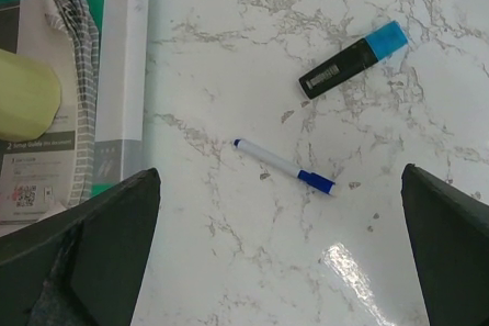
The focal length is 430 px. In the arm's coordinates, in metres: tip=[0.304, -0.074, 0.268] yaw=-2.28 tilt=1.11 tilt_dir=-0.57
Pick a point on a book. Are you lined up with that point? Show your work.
Book: at (3, 184)
Where the gripper would land, going straight down: (357, 200)
Error right in the image ≈ -0.336 m
Error up in the image ≈ 0.016 m
Image right, in the arm's axes = (cos(yaw), sin(yaw)) = (cos(-2.28), sin(-2.28)) = (-0.651, -0.759)
Image up, in the arm's axes = (-sin(yaw), cos(yaw)) = (0.759, -0.651)
Move = error right × image right + error up × image up = -0.336 × (-0.651, -0.759) + 0.016 × (0.759, -0.651) = (0.231, 0.245) m
Target = tip + move = (0.304, -0.074) + (0.231, 0.245) = (0.535, 0.171) m
Distance to move = √(0.231² + 0.245²) = 0.337 m
Lined up (within 0.02 m)? 0.337 ≥ 0.02, so no
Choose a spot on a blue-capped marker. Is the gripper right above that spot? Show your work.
Blue-capped marker: at (373, 47)
Where the gripper would land, going straight down: (357, 200)
Error right in the image ≈ 0.022 m
Error up in the image ≈ 0.137 m
Image right, in the arm's axes = (cos(yaw), sin(yaw)) = (cos(-2.28), sin(-2.28)) = (-0.651, -0.759)
Image up, in the arm's axes = (-sin(yaw), cos(yaw)) = (0.759, -0.651)
Move = error right × image right + error up × image up = 0.022 × (-0.651, -0.759) + 0.137 × (0.759, -0.651) = (0.090, -0.106) m
Target = tip + move = (0.304, -0.074) + (0.090, -0.106) = (0.394, -0.180) m
Distance to move = √(0.090² + (-0.106)²) = 0.139 m
Lined up (within 0.02 m)? 0.139 ≥ 0.02, so no
